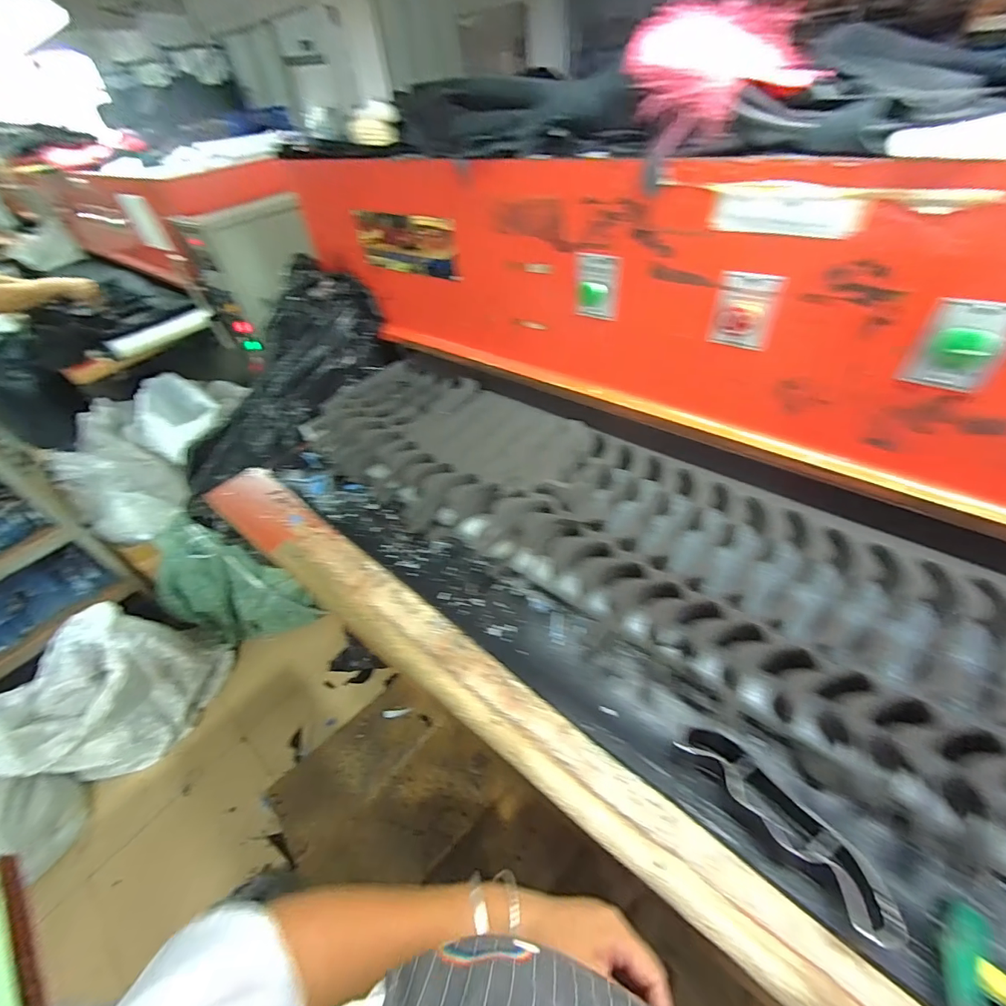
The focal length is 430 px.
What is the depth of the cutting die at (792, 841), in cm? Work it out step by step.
Endpoints: (684, 734), (909, 939)
Actual span: about 30.9 cm
Span in pixels = sqrt((909 - 684)^2 + (939 - 734)^2) = 304 px
Distance = focal length * actual span / span in pixels = 430 * 30.9 / 304 = 43.7 cm
